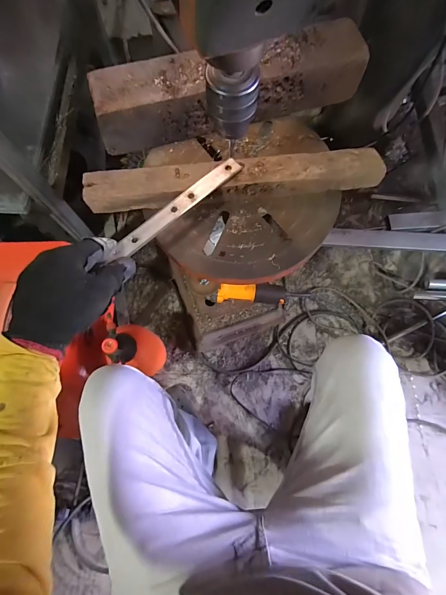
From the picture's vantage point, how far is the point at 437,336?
3.418 feet

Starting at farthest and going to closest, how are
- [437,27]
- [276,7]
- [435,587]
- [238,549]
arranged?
[435,587], [437,27], [238,549], [276,7]

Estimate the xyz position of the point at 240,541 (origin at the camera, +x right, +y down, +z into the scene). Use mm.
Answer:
(23, 324, 424)

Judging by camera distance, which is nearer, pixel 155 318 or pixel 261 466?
pixel 261 466

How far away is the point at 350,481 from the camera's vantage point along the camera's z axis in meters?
0.454

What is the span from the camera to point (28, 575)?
0.891 feet

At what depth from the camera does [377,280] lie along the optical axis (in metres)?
1.093

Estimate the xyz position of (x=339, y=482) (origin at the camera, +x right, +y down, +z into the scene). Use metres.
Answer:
(0.166, 0.263, 0.455)

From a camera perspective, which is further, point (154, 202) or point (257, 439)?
point (257, 439)

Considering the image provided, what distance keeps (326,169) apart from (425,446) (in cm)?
91.4

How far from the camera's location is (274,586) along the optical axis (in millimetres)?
319

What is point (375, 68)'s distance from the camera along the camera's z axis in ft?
3.201

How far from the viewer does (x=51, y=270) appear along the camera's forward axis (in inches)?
14.15

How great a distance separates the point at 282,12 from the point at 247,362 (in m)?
0.895

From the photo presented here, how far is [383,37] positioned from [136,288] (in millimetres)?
1040

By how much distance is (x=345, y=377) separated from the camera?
0.536 metres

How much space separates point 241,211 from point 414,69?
0.839 metres

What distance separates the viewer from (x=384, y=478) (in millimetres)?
451

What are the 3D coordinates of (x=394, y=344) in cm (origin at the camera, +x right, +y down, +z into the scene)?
(54.9, 15.1, 102.2)

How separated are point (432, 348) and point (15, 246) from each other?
48.32 inches

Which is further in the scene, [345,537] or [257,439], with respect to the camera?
[257,439]

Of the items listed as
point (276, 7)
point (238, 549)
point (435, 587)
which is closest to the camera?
point (276, 7)

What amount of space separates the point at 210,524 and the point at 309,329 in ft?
2.310
